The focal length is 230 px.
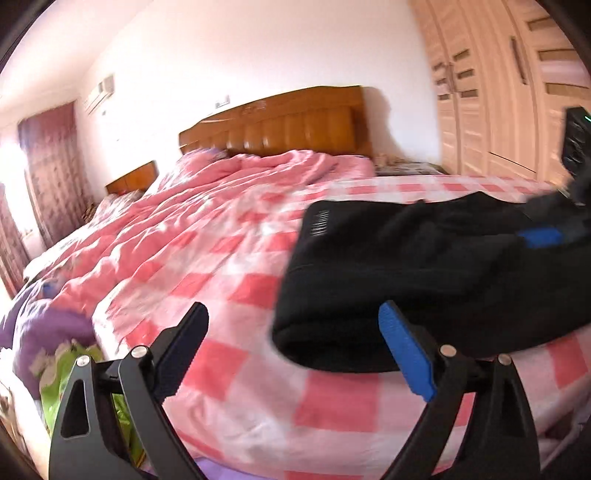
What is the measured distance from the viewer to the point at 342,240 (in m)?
0.21

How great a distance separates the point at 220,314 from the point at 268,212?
0.30 metres

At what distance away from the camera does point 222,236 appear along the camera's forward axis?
0.42 metres

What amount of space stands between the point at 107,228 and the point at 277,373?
1.00 m

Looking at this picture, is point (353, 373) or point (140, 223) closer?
point (353, 373)

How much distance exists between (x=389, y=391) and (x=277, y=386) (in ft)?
0.29

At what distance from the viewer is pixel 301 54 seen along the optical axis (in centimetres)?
138.0

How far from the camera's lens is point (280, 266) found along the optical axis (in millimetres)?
306

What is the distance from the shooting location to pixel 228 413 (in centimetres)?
13.5

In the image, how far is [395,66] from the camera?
4.065ft

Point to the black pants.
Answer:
(425, 266)

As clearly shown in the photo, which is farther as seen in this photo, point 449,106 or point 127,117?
point 127,117

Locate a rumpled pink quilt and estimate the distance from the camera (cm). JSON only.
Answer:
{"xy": [229, 192], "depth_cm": 76.2}

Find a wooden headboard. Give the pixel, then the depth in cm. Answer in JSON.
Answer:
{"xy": [281, 125], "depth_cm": 161.4}

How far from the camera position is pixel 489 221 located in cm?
24.0

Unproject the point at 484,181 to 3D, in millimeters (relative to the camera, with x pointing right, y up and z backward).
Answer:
(497, 162, -429)

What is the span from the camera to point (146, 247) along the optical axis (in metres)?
0.49

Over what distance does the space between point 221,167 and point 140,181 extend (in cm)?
196.6

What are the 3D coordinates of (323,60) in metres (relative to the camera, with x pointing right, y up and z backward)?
(0.227, 1.445, -1.370)

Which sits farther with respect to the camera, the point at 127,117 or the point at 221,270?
the point at 127,117

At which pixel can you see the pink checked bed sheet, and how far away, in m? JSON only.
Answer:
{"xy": [258, 288], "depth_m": 0.271}
